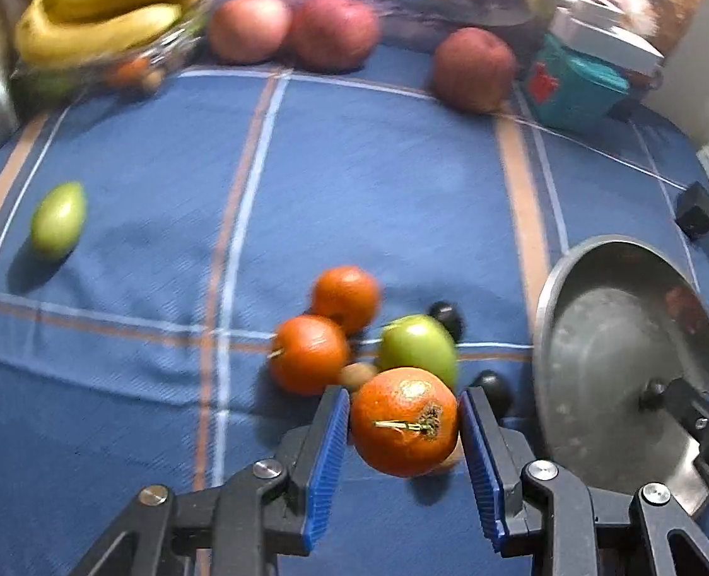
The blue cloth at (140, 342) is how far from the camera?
19.7 cm
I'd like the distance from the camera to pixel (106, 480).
16.2 cm
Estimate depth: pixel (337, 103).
29.4 cm
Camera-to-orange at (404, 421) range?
10.6 cm
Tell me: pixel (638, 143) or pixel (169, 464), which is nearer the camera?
pixel (169, 464)
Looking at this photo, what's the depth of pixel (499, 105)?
33.4 cm
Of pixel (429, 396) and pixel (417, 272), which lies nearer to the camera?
pixel (429, 396)
